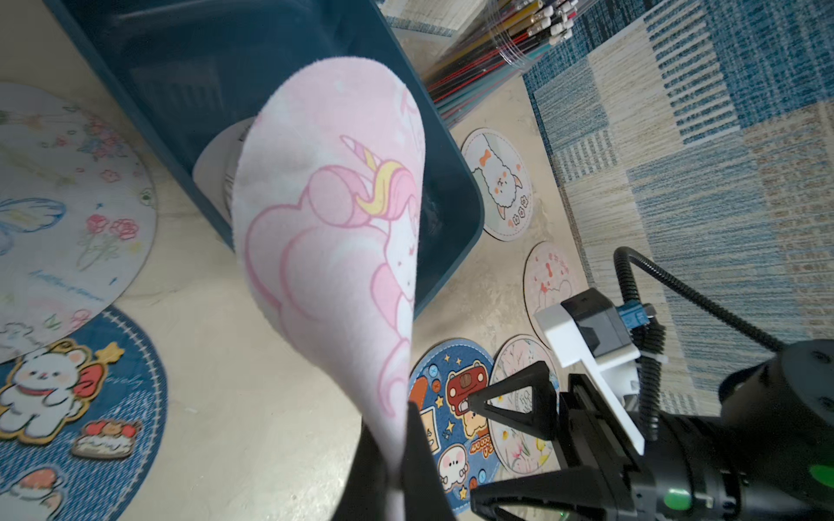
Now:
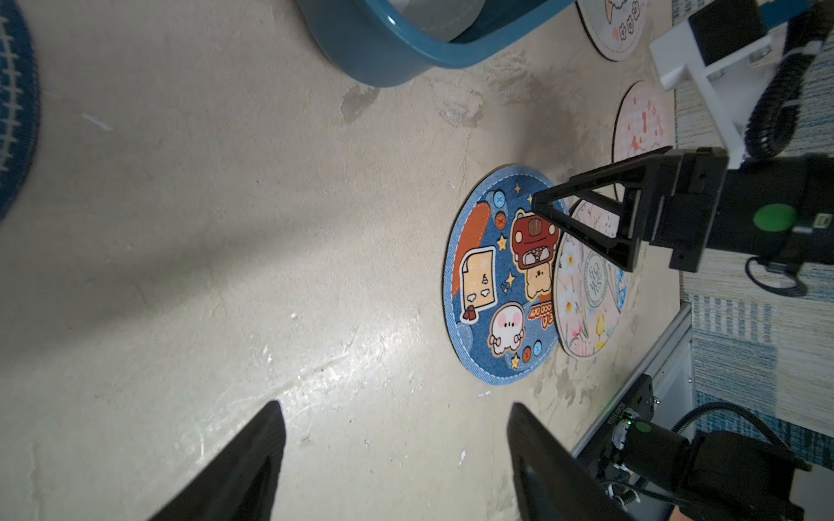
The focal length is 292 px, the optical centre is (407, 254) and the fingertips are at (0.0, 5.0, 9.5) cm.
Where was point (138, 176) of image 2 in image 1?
[209, 432]
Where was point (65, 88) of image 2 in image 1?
[177, 397]
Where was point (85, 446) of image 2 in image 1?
out of view
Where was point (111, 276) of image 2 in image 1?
[192, 497]
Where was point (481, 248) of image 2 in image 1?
[423, 411]
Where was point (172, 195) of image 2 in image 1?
[226, 438]
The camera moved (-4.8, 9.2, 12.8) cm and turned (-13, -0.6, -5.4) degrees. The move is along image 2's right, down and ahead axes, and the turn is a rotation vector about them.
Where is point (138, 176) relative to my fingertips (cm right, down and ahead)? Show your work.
Match in image 1: (209, 432)
Lens distortion: small, but non-square pixels can throw off triangulation
Estimated depth ≈ 12.2 cm
Right of the camera ≈ -11.3 cm
Down from the camera ≈ -3.1 cm
Offset = (right, down, depth) - fingertips = (-11.3, -3.1, 12.2) - (0.0, 5.0, 9.5) = (-11.3, -8.1, 2.7) cm
Would the fingertips close on that exact spot? no
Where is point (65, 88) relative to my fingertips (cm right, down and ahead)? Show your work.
Match in image 1: (177, 397)
Lens distortion: small, but non-square pixels can throw off triangulation
Estimated depth ≈ 10.9 cm
Right of the camera ≈ -12.9 cm
Down from the camera ≈ -5.8 cm
Offset = (right, down, depth) - fingertips = (-12.9, -5.8, 10.9) - (0.0, 5.0, 9.5) = (-12.9, -10.8, 1.4) cm
Would the fingertips close on that exact spot? no
